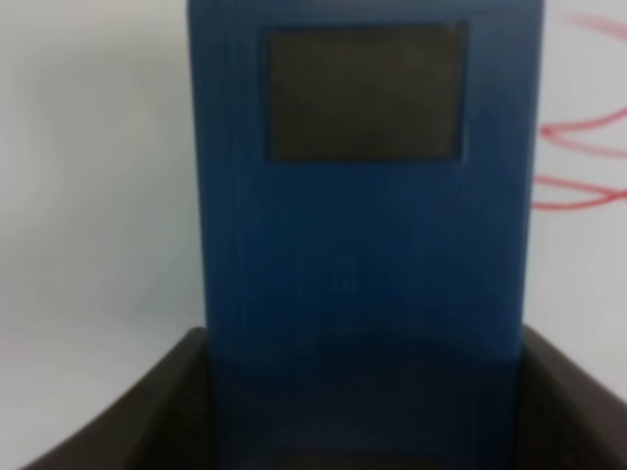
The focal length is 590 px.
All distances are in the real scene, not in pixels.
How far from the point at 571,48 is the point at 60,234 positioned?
18.1 cm

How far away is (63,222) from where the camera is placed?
20.8cm

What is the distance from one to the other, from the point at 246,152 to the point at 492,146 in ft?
0.124

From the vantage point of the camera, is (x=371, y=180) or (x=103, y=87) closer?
(x=371, y=180)

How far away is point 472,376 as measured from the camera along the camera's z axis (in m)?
0.099

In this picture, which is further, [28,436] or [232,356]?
[28,436]

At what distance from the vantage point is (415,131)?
0.091 meters

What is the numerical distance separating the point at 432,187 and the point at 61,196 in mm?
154

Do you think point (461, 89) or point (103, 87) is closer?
point (461, 89)

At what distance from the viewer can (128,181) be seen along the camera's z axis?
204 mm

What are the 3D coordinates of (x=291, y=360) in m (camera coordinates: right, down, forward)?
(-0.004, 0.022, 0.100)

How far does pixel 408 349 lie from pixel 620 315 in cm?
13.6

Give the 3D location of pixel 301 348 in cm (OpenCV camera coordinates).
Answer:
(-0.2, 1.9, 9.9)

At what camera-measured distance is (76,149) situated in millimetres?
202

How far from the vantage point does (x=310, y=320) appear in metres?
0.098

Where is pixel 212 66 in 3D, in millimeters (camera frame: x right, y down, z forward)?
(-15, -25, 91)

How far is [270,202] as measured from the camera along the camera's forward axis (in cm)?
9.5

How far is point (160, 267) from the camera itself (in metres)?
0.208

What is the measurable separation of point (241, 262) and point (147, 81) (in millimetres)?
122

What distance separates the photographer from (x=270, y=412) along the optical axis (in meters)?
0.102

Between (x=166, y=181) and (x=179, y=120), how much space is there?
21 millimetres
